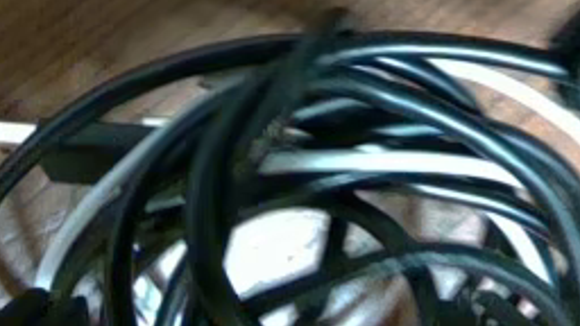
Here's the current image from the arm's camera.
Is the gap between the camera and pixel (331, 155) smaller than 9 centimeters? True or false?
false

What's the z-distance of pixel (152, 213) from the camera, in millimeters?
132 millimeters

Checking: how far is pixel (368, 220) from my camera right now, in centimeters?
13.9 centimeters

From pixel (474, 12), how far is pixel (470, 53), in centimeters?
8.4 centimeters

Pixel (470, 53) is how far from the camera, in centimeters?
12.5 centimeters

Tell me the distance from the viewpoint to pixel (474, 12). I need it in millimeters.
203 millimeters

